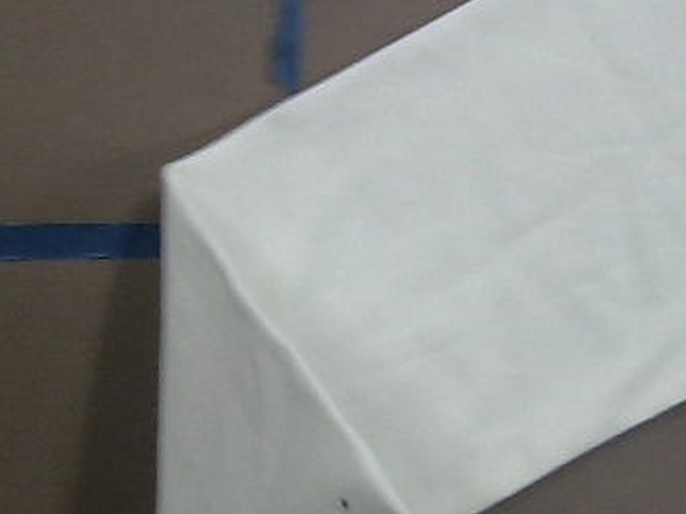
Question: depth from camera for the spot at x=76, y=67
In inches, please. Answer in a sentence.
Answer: The spot at x=76, y=67 sits 10.8 inches from the camera.

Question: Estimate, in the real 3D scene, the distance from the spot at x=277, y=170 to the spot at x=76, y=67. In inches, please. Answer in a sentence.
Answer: The distance of the spot at x=277, y=170 from the spot at x=76, y=67 is about 2.4 inches.

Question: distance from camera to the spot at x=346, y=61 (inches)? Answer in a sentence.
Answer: The distance from the camera to the spot at x=346, y=61 is 11.3 inches.

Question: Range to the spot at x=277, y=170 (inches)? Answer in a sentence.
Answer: By my estimate, the spot at x=277, y=170 is 11.0 inches from the camera.

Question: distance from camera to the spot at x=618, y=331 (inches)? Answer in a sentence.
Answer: The photo places the spot at x=618, y=331 at a depth of 11.5 inches.

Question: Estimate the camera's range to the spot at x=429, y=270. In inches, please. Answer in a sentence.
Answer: Relative to the camera, the spot at x=429, y=270 sits at a depth of 11.2 inches.

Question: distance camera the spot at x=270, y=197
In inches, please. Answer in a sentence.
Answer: From the viewpoint of this photo, the spot at x=270, y=197 is 10.9 inches away.

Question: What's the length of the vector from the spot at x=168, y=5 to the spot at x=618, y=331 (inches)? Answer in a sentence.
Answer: Taking depth into account, the spot at x=168, y=5 and the spot at x=618, y=331 are 6.4 inches apart.

